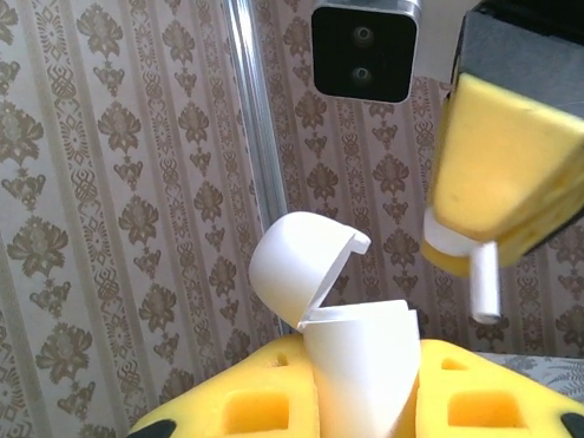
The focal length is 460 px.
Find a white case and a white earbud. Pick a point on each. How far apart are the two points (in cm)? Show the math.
White case: pixel (361, 397), depth ≈ 7.8 cm
White earbud: pixel (485, 288), depth ≈ 10.6 cm
Difference in the image plane ≈ 3.1 cm
Depth difference = 10.6 - 7.8 = 2.8 cm
Distance = √(difference in the image plane² + depth difference²) = √(3.1² + 2.8²) = 4.2 cm
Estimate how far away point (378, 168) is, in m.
0.821
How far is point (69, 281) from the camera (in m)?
0.575
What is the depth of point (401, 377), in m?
0.080
